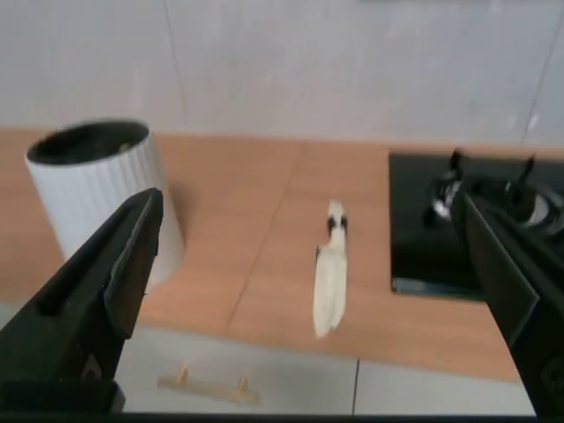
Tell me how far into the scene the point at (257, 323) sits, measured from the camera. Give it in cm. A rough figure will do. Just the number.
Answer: 47
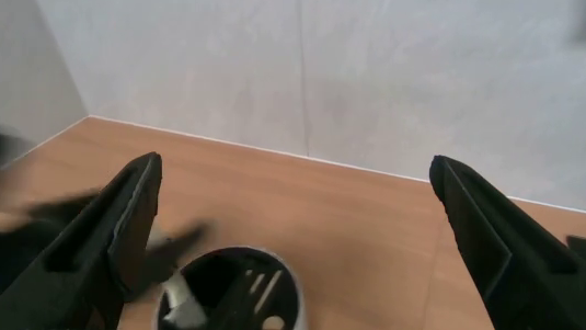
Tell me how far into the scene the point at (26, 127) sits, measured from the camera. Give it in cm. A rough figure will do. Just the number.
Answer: 95
